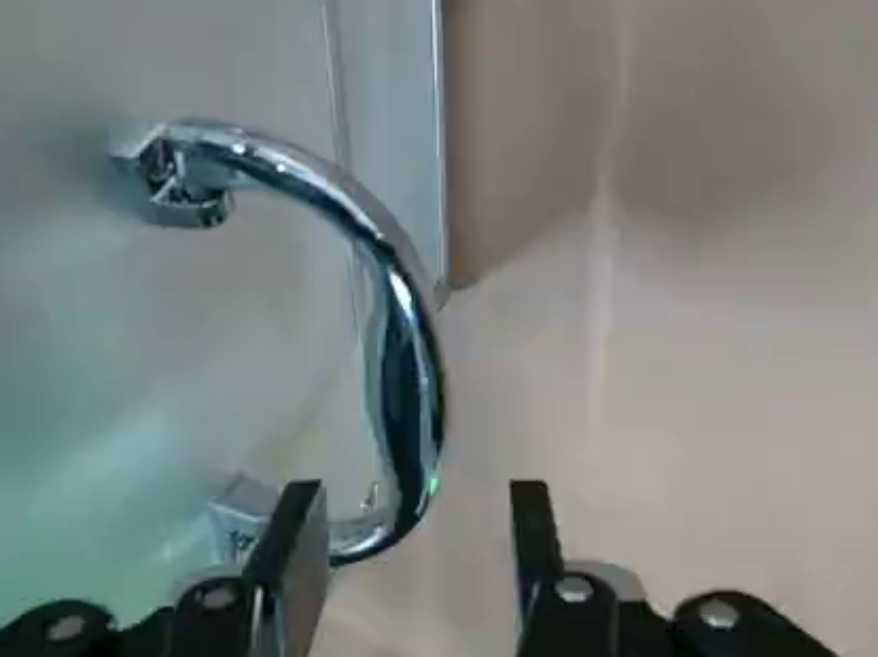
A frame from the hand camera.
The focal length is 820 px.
Q: In which direction and by how much should the end effector translate sideways to align with the handle? A rough figure will do. Tell me briefly.
A: Estimate: 5 cm left.
Q: Self-check: in my camera frame, up or down to aim at the handle? Tell me briefly.
A: In the picture, up.
